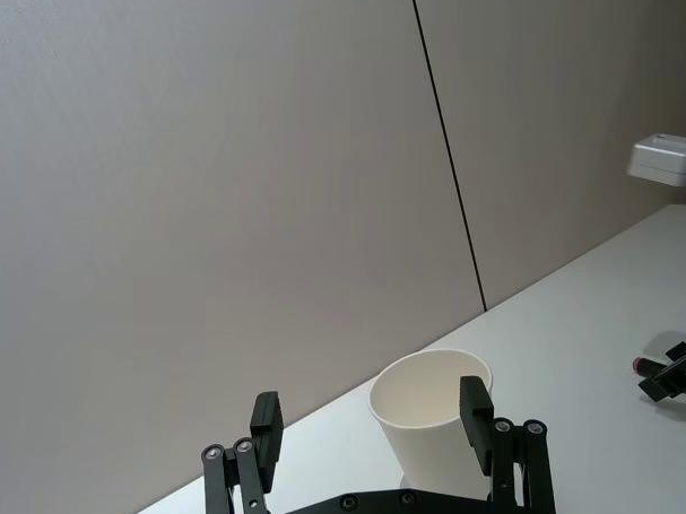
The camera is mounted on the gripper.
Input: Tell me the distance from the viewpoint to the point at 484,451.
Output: 15.2 cm
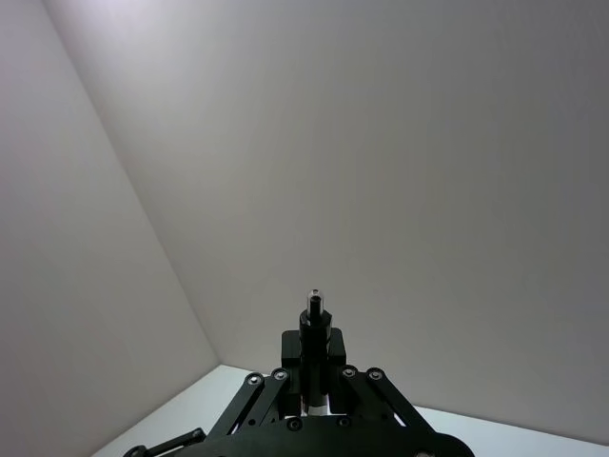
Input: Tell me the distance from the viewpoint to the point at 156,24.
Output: 58.3 cm
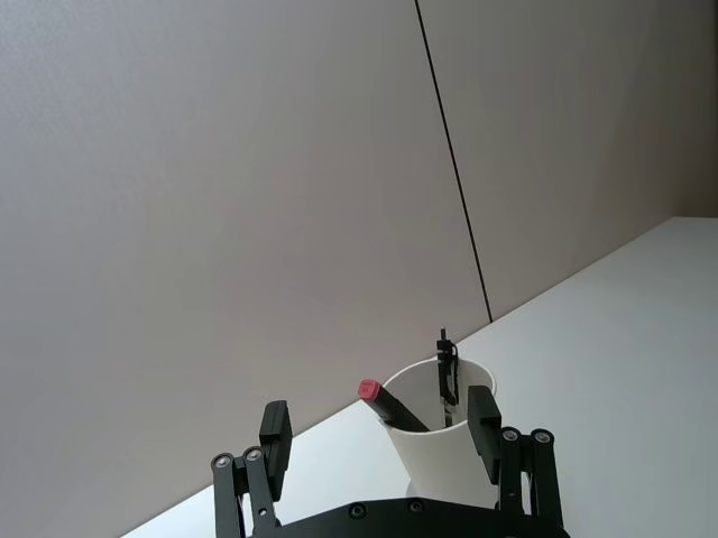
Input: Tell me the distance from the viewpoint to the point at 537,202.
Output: 61.7 cm
